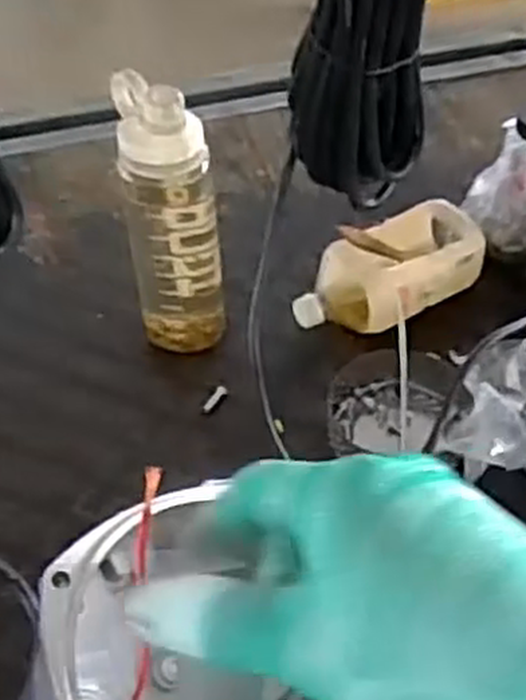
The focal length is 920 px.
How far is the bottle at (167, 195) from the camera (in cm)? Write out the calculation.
Opposite edges: (138, 72), (176, 352)
Actual span: about 25.9 cm
Span in pixels = sqrt((176 - 138)^2 + (352 - 72)^2) = 283 px
Distance from the camera = focal length * actual span / span in pixels = 920 * 25.9 / 283 = 84.2 cm
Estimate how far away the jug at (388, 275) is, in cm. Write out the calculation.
Opposite edges: (292, 303), (485, 247)
Actual span: about 20.7 cm
Span in pixels = sqrt((485 - 292)^2 + (303 - 247)^2) = 201 px
Distance from the camera = focal length * actual span / span in pixels = 920 * 20.7 / 201 = 94.7 cm
